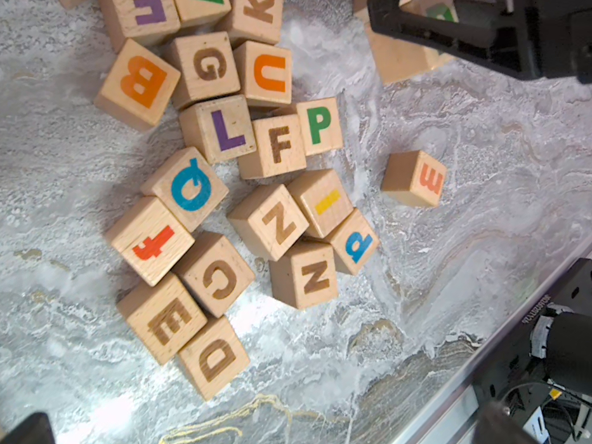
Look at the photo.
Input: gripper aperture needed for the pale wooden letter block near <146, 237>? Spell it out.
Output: three centimetres
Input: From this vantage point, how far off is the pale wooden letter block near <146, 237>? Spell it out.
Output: twenty centimetres
